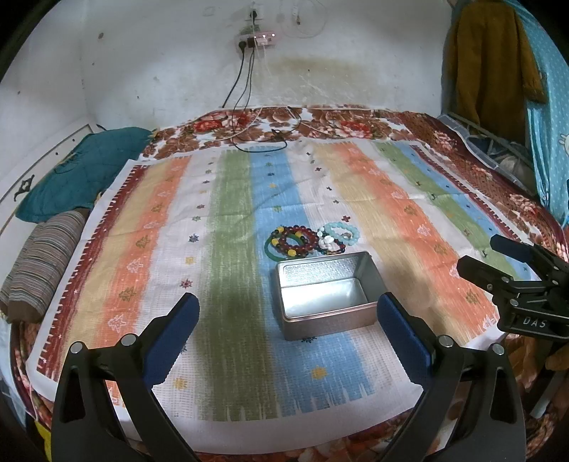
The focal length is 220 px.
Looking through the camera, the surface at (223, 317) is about 30 cm away.
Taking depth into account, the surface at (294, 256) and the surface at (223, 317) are 17 cm apart.
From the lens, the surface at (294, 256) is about 40 cm away.
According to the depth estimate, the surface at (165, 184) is 59 cm from the camera.
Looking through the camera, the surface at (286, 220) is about 47 cm away.
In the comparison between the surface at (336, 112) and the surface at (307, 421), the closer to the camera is the surface at (307, 421).
